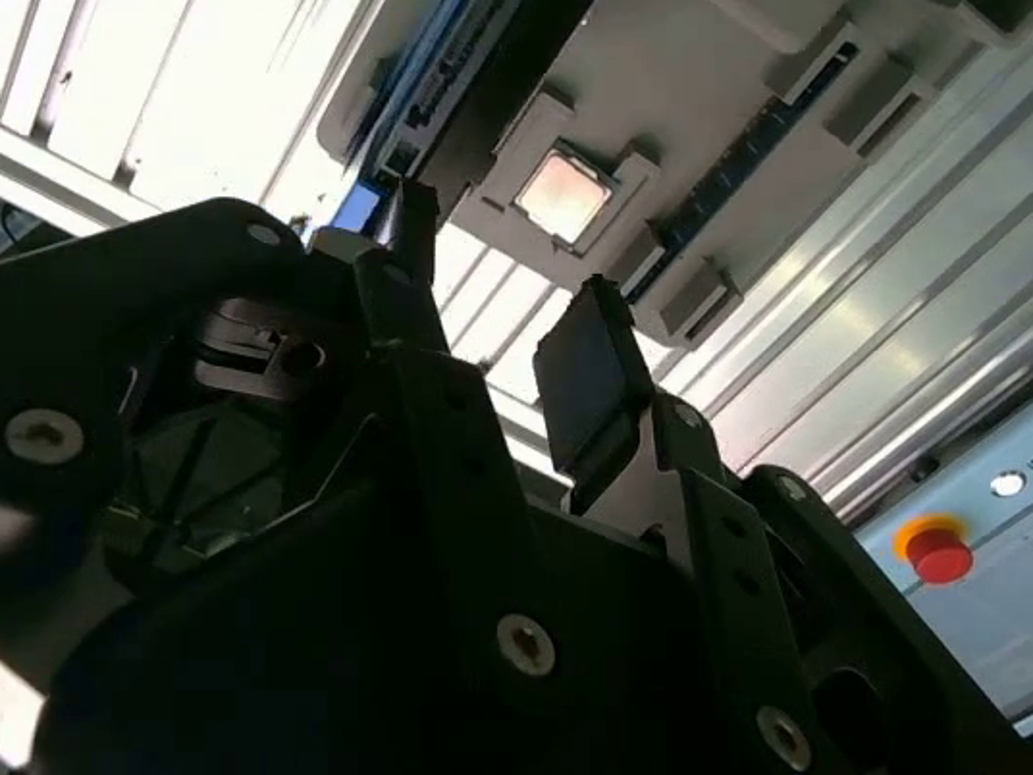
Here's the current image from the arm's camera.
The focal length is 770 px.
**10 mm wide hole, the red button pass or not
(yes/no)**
no

